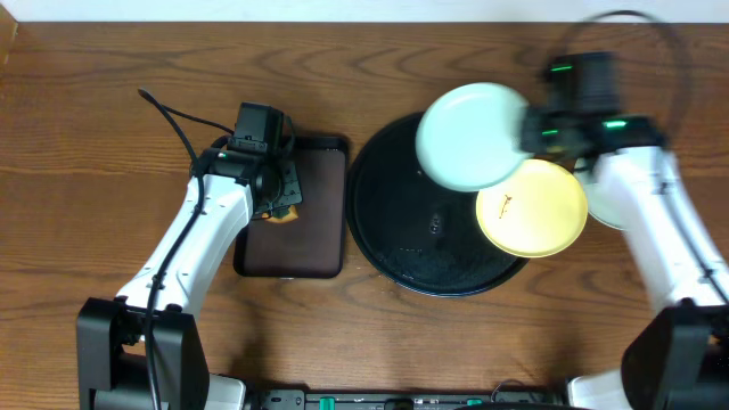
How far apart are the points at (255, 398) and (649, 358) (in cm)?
49.1
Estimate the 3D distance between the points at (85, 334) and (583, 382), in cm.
56.2
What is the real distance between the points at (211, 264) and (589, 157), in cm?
42.2
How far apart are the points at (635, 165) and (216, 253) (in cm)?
42.5
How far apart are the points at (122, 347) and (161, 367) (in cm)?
8.4
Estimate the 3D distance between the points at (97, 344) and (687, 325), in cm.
47.4
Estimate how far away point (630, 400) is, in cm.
48.4
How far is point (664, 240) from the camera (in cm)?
46.3
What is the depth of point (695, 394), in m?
0.440
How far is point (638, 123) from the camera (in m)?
0.549
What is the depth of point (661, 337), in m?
0.425
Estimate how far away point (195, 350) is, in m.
0.448
